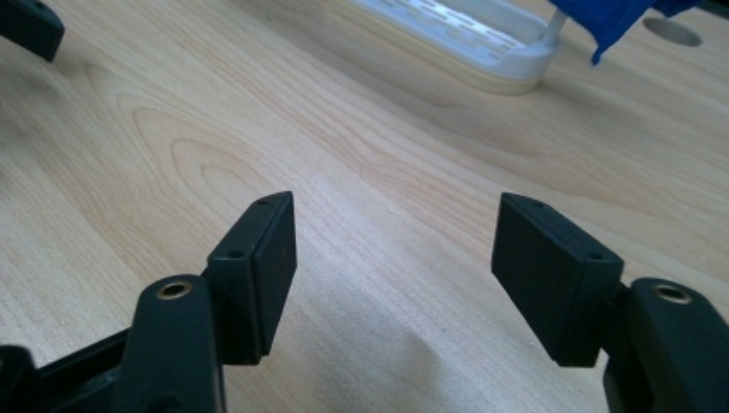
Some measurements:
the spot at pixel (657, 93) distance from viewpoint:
25.2 centimeters
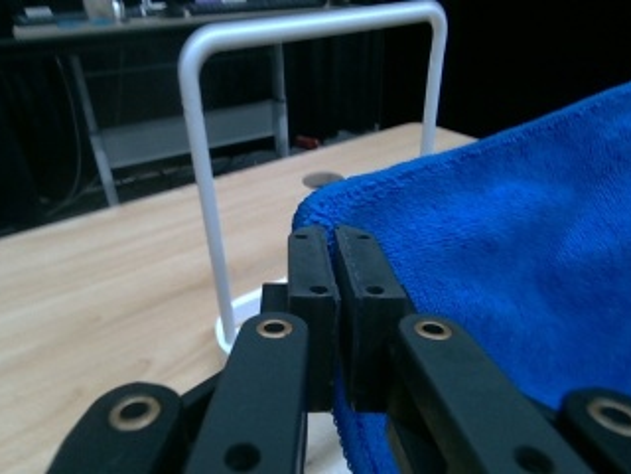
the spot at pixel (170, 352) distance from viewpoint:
27.5 centimeters
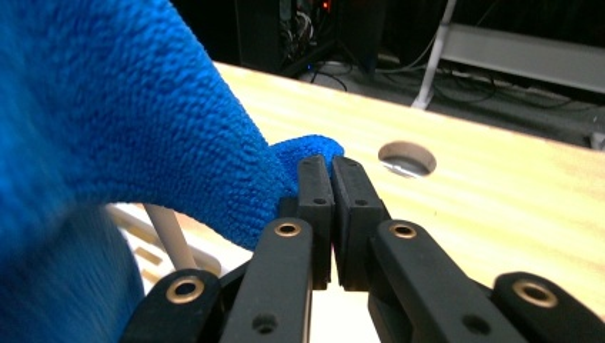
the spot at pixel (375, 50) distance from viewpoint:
134.5 centimeters
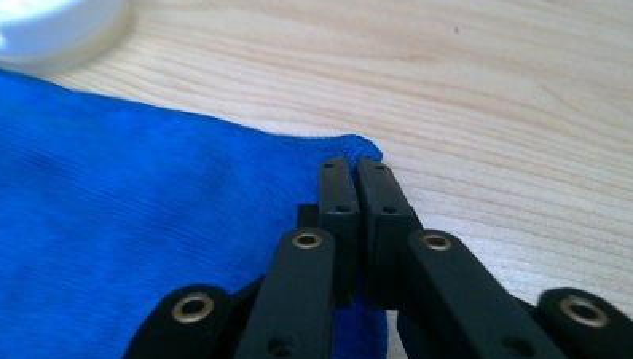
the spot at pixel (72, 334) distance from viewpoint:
9.9 centimeters
